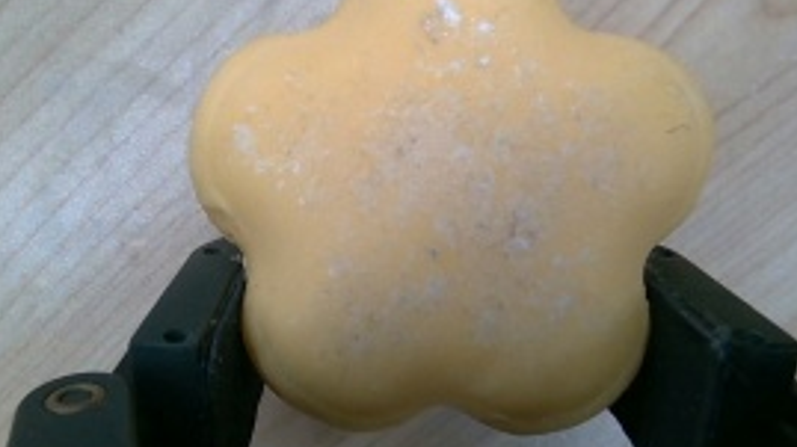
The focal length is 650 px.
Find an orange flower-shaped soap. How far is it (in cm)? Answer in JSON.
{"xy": [448, 146], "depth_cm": 6.8}
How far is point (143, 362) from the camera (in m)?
0.070
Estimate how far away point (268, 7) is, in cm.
11.2
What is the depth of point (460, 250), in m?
0.069
